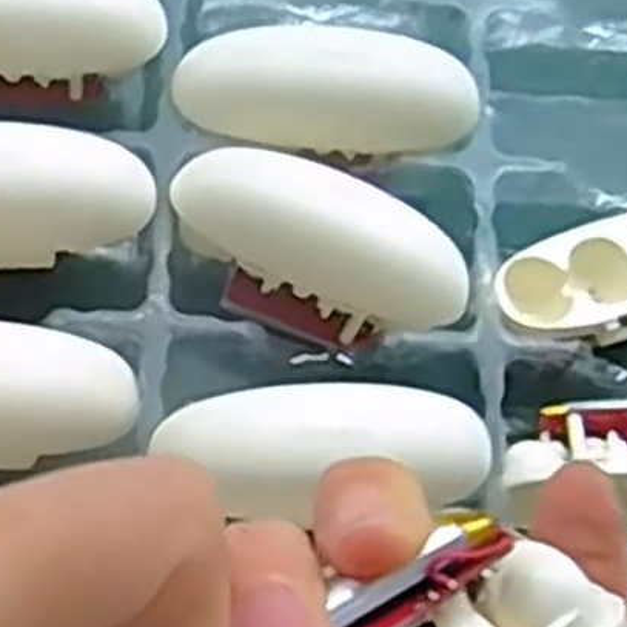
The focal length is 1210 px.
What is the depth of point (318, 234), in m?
0.255
